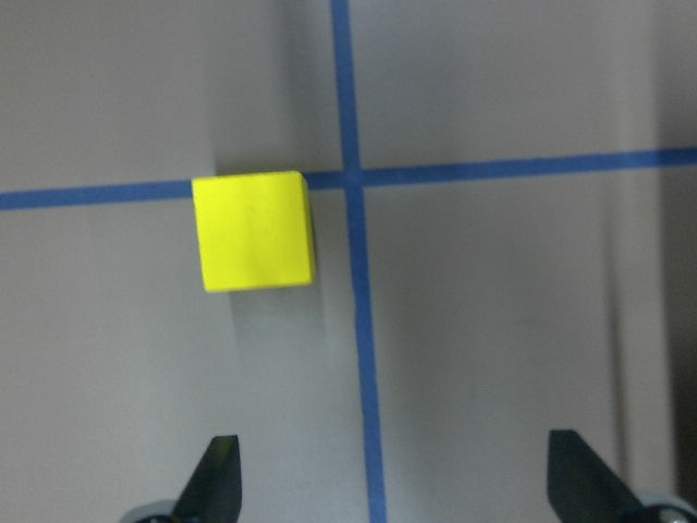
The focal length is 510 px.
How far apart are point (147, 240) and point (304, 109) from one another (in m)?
0.116

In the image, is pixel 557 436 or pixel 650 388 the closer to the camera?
pixel 557 436

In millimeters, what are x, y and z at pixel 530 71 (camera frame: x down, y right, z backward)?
(-106, 97, -284)

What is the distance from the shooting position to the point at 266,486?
1.018 feet

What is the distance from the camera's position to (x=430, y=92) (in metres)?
0.284

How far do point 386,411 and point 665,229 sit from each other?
0.643 ft

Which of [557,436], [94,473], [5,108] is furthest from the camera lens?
[94,473]

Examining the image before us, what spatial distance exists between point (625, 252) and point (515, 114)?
0.103 meters

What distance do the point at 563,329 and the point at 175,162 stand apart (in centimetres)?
24.4

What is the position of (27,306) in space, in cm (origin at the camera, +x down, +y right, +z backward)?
(2.6, -19.1, -29.4)

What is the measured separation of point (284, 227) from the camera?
0.240 meters

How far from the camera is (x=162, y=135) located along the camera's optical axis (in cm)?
28.3

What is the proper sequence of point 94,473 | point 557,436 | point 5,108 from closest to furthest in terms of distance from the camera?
point 557,436, point 5,108, point 94,473

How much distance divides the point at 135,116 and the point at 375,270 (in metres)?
0.159

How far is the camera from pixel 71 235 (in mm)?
289

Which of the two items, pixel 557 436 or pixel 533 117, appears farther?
pixel 533 117

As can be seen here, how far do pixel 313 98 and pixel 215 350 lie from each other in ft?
0.509

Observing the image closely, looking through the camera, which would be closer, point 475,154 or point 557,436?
point 557,436

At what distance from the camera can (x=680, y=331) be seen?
30.4cm

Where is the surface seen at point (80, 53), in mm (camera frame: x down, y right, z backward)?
(-113, -151, -276)

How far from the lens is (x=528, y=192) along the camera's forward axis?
292 millimetres

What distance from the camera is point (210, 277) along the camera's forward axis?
24.4cm

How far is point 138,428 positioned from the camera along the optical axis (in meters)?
0.305
